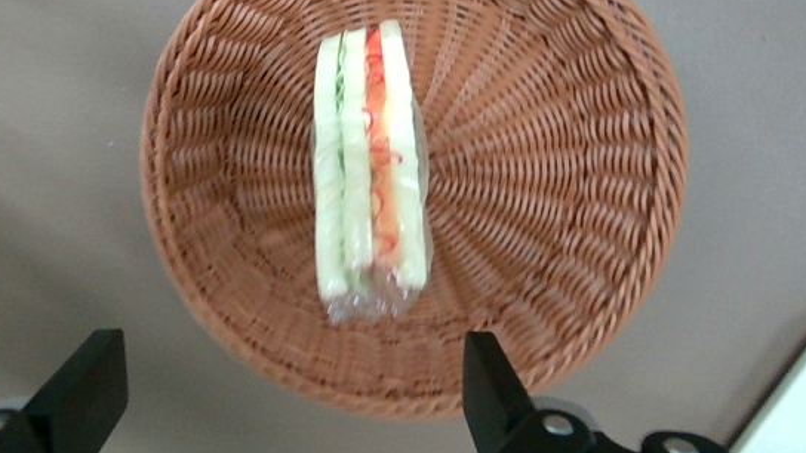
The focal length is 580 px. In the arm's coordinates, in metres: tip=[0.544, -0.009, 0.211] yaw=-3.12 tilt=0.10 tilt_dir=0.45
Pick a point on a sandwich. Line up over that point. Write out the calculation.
Sandwich: pixel (372, 163)
Where the gripper would land: (332, 228)
Offset right in the image ≈ 0.017 m
Offset up in the image ≈ 0.026 m
Image right, in the arm's axes = (cos(yaw), sin(yaw)) = (cos(-3.12), sin(-3.12)) = (-1.000, -0.022)
Image up, in the arm's axes = (-sin(yaw), cos(yaw)) = (0.022, -1.000)
Move = offset right × image right + offset up × image up = 0.017 × (-1.000, -0.022) + 0.026 × (0.022, -1.000) = (-0.016, -0.026) m
New position = tip + move = (0.544, -0.009) + (-0.016, -0.026) = (0.528, -0.035) m
Distance to move = √((-0.016)² + (-0.026)²) = 0.031 m
Already lined up (within 0.02 m)? 0.031 ≥ 0.02, so no
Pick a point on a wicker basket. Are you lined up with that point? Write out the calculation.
Wicker basket: pixel (577, 237)
Where the gripper would land: (332, 228)
Offset right in the image ≈ 0.137 m
Offset up in the image ≈ -0.036 m
Image right, in the arm's axes = (cos(yaw), sin(yaw)) = (cos(-3.12), sin(-3.12)) = (-1.000, -0.022)
Image up, in the arm's axes = (-sin(yaw), cos(yaw)) = (0.022, -1.000)
Move = offset right × image right + offset up × image up = 0.137 × (-1.000, -0.022) + (-0.036) × (0.022, -1.000) = (-0.138, 0.033) m
New position = tip + move = (0.544, -0.009) + (-0.138, 0.033) = (0.406, 0.024) m
Distance to move = √((-0.138)² + 0.033²) = 0.142 m
Lined up (within 0.02 m)? 0.142 ≥ 0.02, so no
